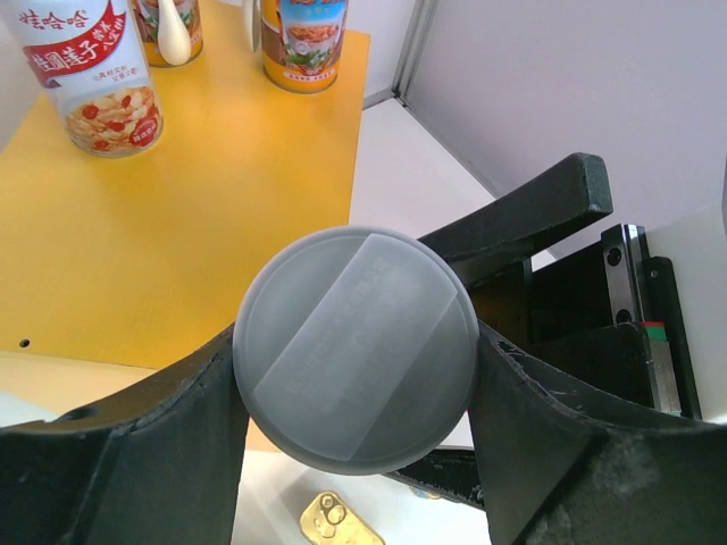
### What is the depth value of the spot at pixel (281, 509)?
about 53.0 cm

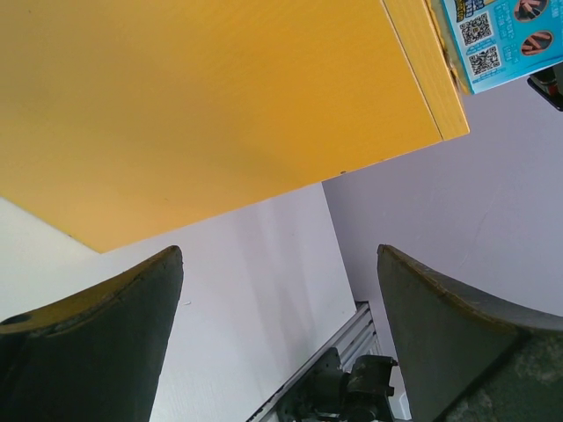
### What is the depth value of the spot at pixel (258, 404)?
about 47.8 cm

